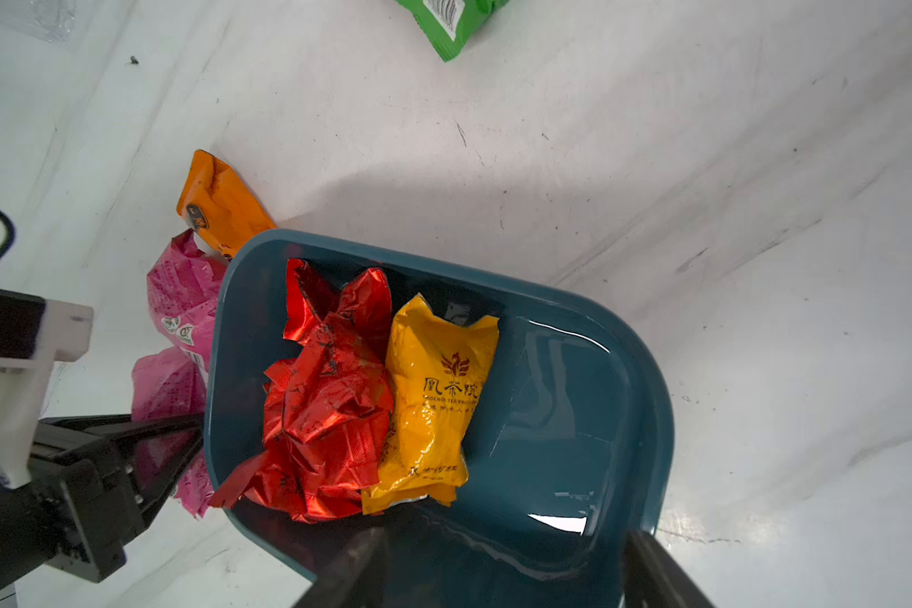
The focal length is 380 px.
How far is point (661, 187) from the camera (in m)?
0.185
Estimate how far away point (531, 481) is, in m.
0.215
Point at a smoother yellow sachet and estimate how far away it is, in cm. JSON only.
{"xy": [438, 363], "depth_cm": 17.9}
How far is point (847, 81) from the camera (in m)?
0.157
